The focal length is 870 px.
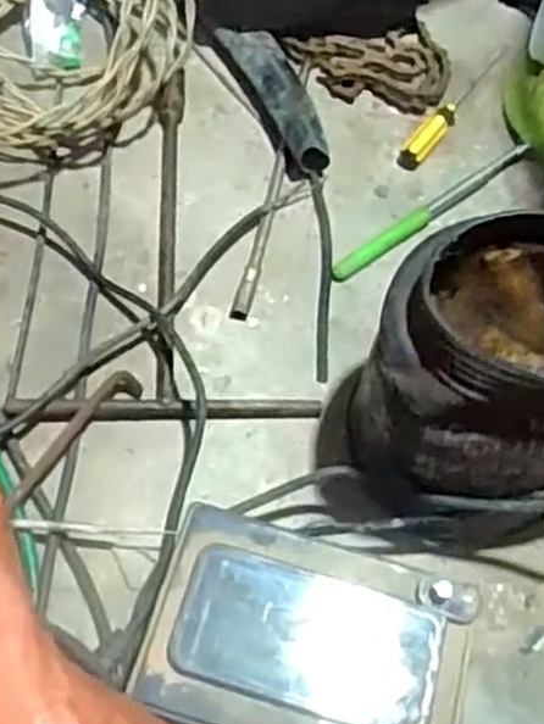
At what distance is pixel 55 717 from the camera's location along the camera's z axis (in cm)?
33.6

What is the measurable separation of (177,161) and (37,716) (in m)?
0.45

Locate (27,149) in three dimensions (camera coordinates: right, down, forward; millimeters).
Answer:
(-186, -162, 650)

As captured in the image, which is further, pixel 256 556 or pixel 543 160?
pixel 543 160

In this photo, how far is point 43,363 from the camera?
0.60 metres

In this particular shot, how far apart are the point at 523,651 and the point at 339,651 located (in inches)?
6.04

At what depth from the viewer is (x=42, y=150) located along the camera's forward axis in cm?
64.8

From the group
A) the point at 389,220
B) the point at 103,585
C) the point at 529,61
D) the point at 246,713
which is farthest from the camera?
the point at 529,61

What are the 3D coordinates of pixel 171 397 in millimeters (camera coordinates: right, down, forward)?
(-65, 23, 562)

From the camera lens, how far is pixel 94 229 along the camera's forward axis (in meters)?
0.63

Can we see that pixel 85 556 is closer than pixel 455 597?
No

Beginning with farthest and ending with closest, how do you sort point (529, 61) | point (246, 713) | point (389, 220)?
point (529, 61) → point (389, 220) → point (246, 713)

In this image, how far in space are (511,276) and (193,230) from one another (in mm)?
250

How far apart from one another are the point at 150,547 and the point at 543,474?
0.758ft

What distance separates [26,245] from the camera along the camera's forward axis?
2.041 feet

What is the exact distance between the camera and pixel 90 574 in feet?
1.69

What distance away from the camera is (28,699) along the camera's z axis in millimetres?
332

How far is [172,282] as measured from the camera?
0.59 metres

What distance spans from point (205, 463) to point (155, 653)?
15.7cm

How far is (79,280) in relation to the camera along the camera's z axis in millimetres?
627

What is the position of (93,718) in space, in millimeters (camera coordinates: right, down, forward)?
(-69, 137, 345)

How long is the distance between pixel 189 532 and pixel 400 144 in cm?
37.1
